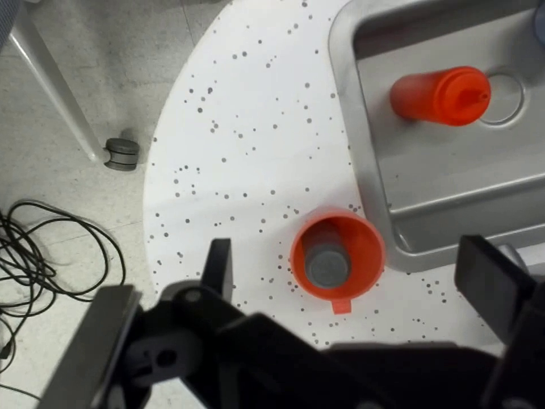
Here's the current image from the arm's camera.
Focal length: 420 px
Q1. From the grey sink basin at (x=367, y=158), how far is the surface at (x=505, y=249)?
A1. 0.097 meters.

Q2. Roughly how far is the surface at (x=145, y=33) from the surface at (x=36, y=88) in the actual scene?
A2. 0.254 meters.

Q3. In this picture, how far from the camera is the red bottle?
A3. 0.233 meters.

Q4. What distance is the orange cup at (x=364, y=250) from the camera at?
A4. 0.243 meters.

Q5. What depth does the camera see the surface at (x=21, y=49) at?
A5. 0.617 meters.

